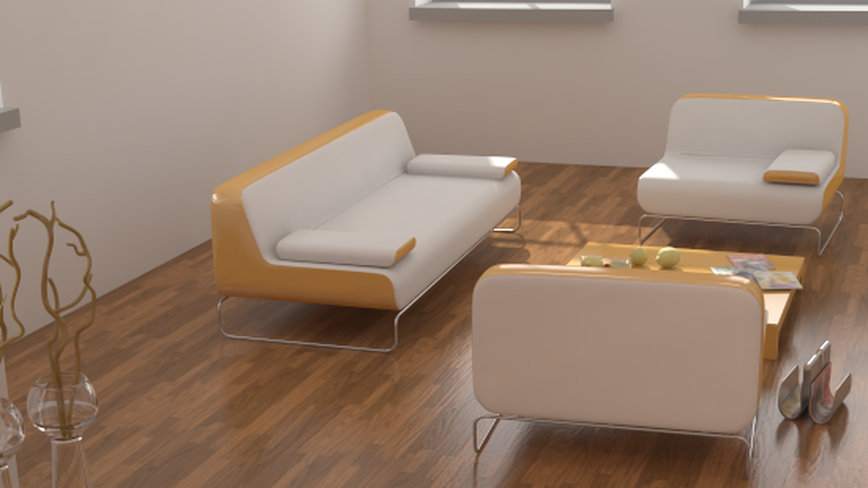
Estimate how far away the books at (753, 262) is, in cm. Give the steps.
Opposite edges: (730, 262), (773, 264)
Physical span ~ 19.2 cm
Apparent span = sqrt((773 - 730)**2 + (264 - 262)**2) = 43 px
Focal length ~ 1400 px
Depth = focal length * physical span / apparent span = 1400 * 19.2 / 43 = 625.1 cm
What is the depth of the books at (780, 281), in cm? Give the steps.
Opposite edges: (755, 281), (799, 279)
Physical span ~ 18.6 cm
Apparent span = sqrt((799 - 755)**2 + (281 - 279)**2) = 44 px
Depth = focal length * physical span / apparent span = 1400 * 18.6 / 44 = 591.8 cm
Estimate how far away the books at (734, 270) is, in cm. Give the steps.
Opposite edges: (709, 270), (754, 270)
Physical span ~ 19.6 cm
Apparent span = 754 - 709 = 45 px
Depth = focal length * physical span / apparent span = 1400 * 19.6 / 45 = 609.8 cm
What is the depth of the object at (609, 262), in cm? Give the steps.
Opposite edges: (580, 261), (632, 263)
Physical span ~ 22.8 cm
Apparent span = sqrt((632 - 580)**2 + (263 - 261)**2) = 52 px
Depth = focal length * physical span / apparent span = 1400 * 22.8 / 52 = 613.8 cm
